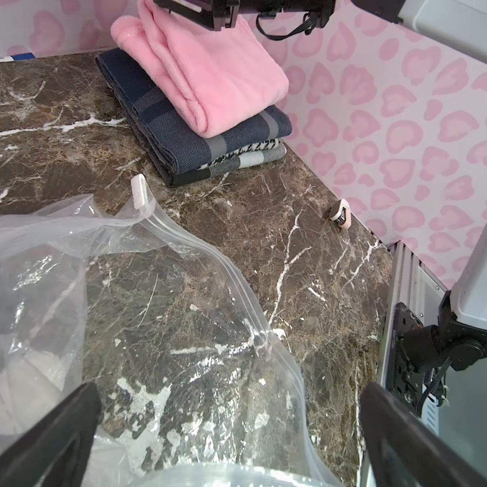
Operator: Along the approach axis only, how far from the fingertips to the slider clip @ 139,191 in centimeters? Use a full sentence.
Robot: Counting only the direction the gripper points, the slider clip @ 139,191 is ahead of the jaw tips by 18.9 centimeters.
Operator: Please give the horizontal and the vertical move that line up the jaws with the slider clip @ 139,191. Use centimeters. Use a full sentence.
Robot: Aiming the tool tip at the slider clip @ 139,191 without moving forward requires 8.4 centimeters to the left and 1.2 centimeters up.
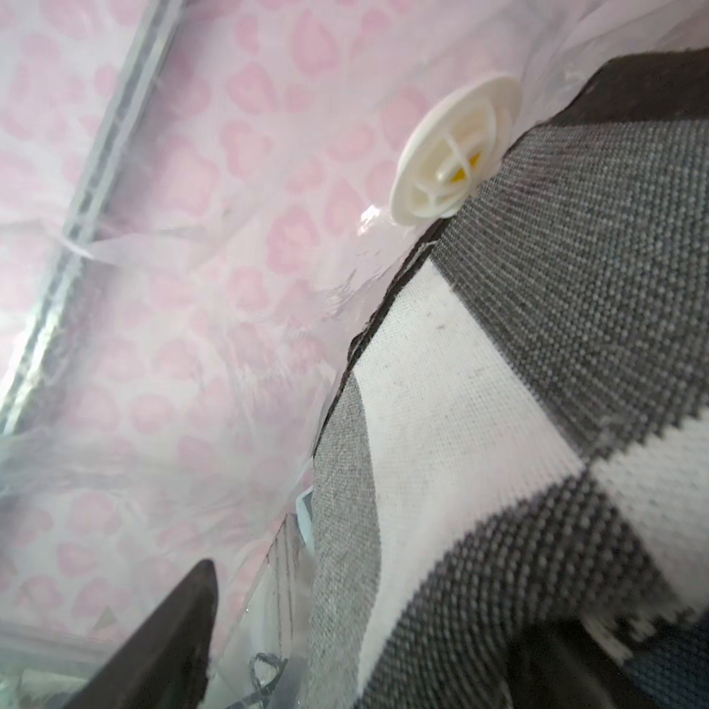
Operator: Along the approach axis only, how far from the fingertips to the grey-and-white checked blanket @ 652,319 in centimeters? Use a full sentence.
Robot: Counting only the direction the gripper points, the grey-and-white checked blanket @ 652,319 is ahead of the jaw tips by 2.7 centimeters.
Operator: Please give the horizontal and the vertical move that line up the jaws with the round white valve @ 455,154. Use centimeters. Use a full sentence.
Robot: Aiming the tool tip at the round white valve @ 455,154 without moving forward requires 2.9 centimeters to the right and 8.5 centimeters up.
